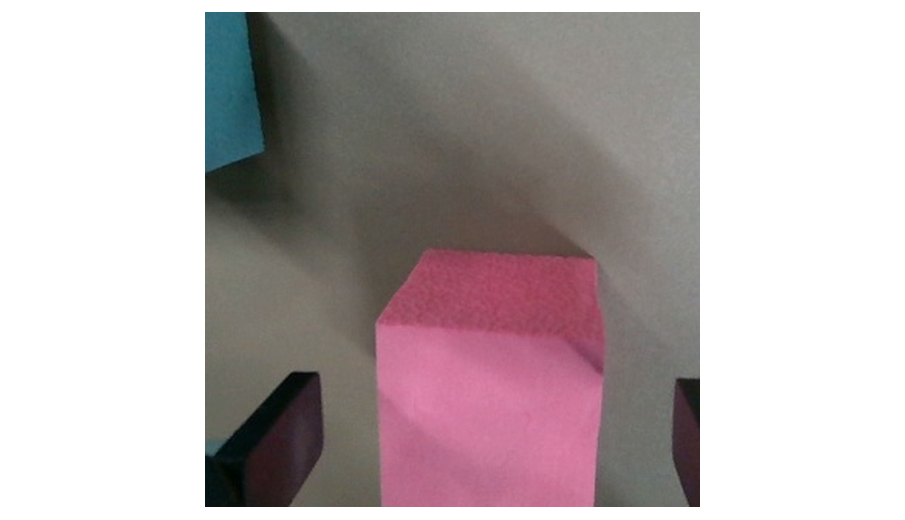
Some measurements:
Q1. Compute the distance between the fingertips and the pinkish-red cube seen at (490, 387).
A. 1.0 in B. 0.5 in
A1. B.

